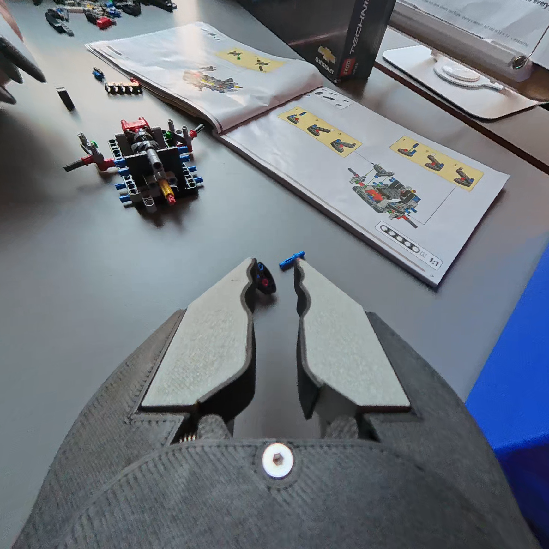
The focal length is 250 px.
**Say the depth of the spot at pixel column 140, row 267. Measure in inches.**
7.6 inches from the camera.

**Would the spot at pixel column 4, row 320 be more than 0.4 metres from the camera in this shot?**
nope

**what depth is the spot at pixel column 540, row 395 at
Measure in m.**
It's 0.107 metres away.

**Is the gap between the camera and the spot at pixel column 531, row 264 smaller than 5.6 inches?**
nope

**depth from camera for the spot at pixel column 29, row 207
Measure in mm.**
About 213 millimetres from the camera.

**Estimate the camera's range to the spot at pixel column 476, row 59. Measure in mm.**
Close to 315 millimetres.

